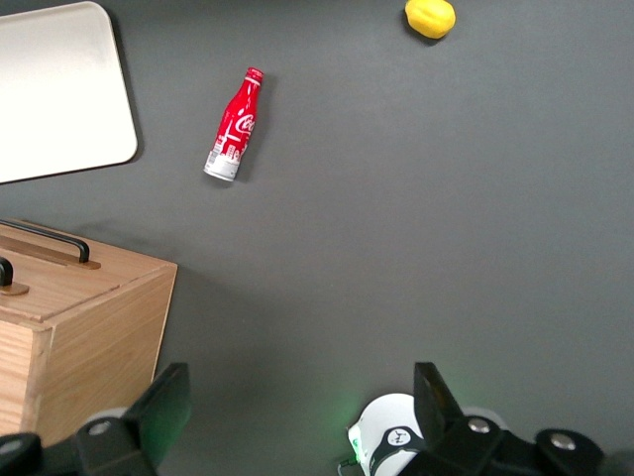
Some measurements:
Between the bottle and the box, what's closest to the camera?
The box.
Measure the width of the bottle from the image. (Unit: metres)
About 0.050 m.
Please determine how far apart the box at x=82, y=324 and the bottle at x=239, y=118 are. (Unit: metres)
About 0.372 m.
Please tell me how long the bottle is. (Unit: metres)
About 0.188 m.
